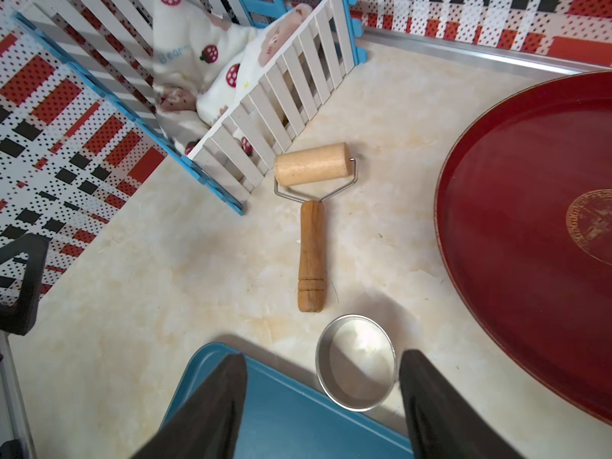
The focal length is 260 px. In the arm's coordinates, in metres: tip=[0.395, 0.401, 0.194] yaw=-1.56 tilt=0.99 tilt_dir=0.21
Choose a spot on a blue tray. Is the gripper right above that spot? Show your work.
Blue tray: at (292, 424)
Spot straight below the gripper: (374, 374)
Error right in the image ≈ -0.080 m
Error up in the image ≈ -0.040 m
Image right, in the arm's axes = (cos(yaw), sin(yaw)) = (cos(-1.56), sin(-1.56)) = (0.011, -1.000)
Image up, in the arm's axes = (-sin(yaw), cos(yaw)) = (1.000, 0.011)
Move = error right × image right + error up × image up = -0.080 × (0.011, -1.000) + (-0.040) × (1.000, 0.011) = (-0.041, 0.080) m
New position = tip + move = (0.395, 0.401) + (-0.041, 0.080) = (0.354, 0.481) m
Length of the move = √((-0.041)² + 0.080²) = 0.090 m
Lined up (within 0.02 m)? 0.090 ≥ 0.02, so no
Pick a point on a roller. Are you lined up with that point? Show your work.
Roller: at (323, 163)
Spot straight below the gripper: (374, 374)
Error right in the image ≈ -0.038 m
Error up in the image ≈ 0.214 m
Image right, in the arm's axes = (cos(yaw), sin(yaw)) = (cos(-1.56), sin(-1.56)) = (0.011, -1.000)
Image up, in the arm's axes = (-sin(yaw), cos(yaw)) = (1.000, 0.011)
Move = error right × image right + error up × image up = -0.038 × (0.011, -1.000) + 0.214 × (1.000, 0.011) = (0.214, 0.040) m
New position = tip + move = (0.395, 0.401) + (0.214, 0.040) = (0.609, 0.441) m
Length of the move = √(0.214² + 0.040²) = 0.218 m
Lined up (within 0.02 m)? 0.218 ≥ 0.02, so no
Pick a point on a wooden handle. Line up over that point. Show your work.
Wooden handle: at (313, 276)
Spot straight below the gripper: (374, 374)
Error right in the image ≈ -0.053 m
Error up in the image ≈ 0.087 m
Image right, in the arm's axes = (cos(yaw), sin(yaw)) = (cos(-1.56), sin(-1.56)) = (0.011, -1.000)
Image up, in the arm's axes = (-sin(yaw), cos(yaw)) = (1.000, 0.011)
Move = error right × image right + error up × image up = -0.053 × (0.011, -1.000) + 0.087 × (1.000, 0.011) = (0.086, 0.054) m
New position = tip + move = (0.395, 0.401) + (0.086, 0.054) = (0.481, 0.455) m
Length of the move = √(0.086² + 0.054²) = 0.102 m
Lined up before the move (within 0.02 m)? 0.102 ≥ 0.02, so no
